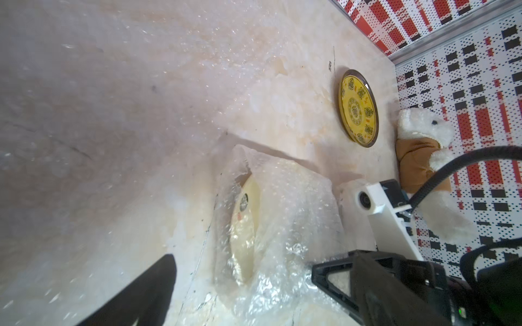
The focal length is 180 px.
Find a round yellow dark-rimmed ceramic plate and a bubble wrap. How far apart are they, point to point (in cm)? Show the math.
Round yellow dark-rimmed ceramic plate: pixel (357, 106), depth ≈ 39.8 cm
Bubble wrap: pixel (300, 234), depth ≈ 18.9 cm
Gap in the image plane ≈ 24.7 cm
Depth gap = 39.8 - 18.9 = 20.9 cm
Straight-line distance = √(gap in the image plane² + depth gap²) = √(24.7² + 20.9²) = 32.4 cm
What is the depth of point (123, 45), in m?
0.158
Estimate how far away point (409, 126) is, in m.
0.464
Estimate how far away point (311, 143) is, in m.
0.294
